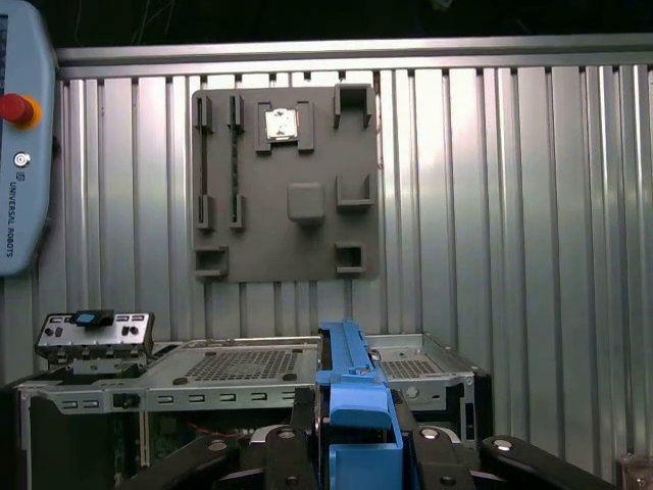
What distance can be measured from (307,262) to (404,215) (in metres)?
0.12

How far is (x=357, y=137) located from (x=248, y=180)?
132 millimetres

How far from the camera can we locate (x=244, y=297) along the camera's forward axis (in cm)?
45.7

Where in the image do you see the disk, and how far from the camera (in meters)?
[352, 392], 0.124 meters

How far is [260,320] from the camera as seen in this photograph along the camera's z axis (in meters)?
0.46

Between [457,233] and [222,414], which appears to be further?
[457,233]

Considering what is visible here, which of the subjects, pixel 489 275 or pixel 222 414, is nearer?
pixel 222 414

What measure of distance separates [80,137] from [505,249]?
0.51 m

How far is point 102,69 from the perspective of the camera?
462 mm

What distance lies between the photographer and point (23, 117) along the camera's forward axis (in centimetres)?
41.4

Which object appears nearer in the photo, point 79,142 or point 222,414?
point 222,414

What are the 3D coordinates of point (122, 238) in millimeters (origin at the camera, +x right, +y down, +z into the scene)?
(-233, -14, 460)

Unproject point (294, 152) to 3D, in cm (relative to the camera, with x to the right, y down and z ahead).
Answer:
(-3.6, -10.9, 45.2)

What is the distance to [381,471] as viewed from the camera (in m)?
0.11

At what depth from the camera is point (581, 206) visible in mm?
461

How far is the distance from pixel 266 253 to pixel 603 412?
425 millimetres

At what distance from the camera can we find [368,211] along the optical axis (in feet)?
1.49

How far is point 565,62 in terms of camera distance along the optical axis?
18.24 inches
